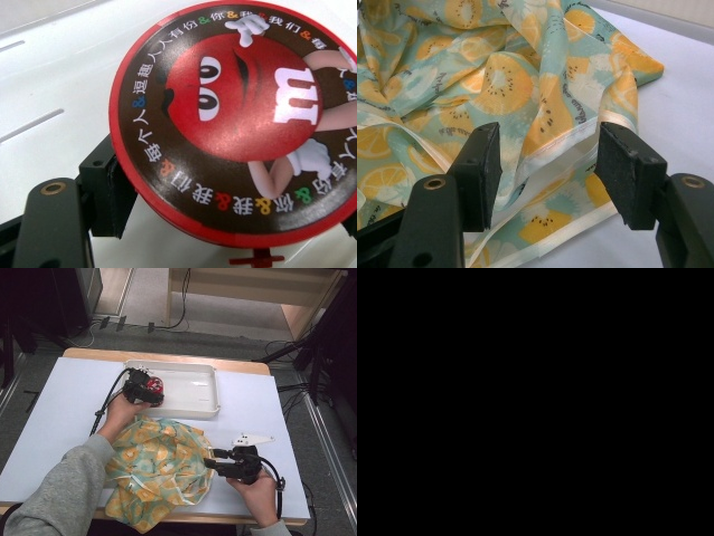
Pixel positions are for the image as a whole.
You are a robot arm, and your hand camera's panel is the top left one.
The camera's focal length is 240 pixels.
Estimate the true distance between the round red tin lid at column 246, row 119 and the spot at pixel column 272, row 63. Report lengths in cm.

1.9 centimetres

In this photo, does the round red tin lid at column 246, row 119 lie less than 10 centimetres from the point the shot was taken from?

yes

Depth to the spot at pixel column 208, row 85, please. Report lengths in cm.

6.5 centimetres

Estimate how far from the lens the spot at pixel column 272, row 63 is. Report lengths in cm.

6.6 centimetres

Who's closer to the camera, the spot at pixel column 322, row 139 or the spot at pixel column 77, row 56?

the spot at pixel column 322, row 139

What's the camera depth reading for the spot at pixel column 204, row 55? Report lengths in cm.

6.8 centimetres

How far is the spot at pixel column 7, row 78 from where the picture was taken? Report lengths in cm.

14.7 centimetres

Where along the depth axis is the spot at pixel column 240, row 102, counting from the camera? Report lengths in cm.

6.3 centimetres

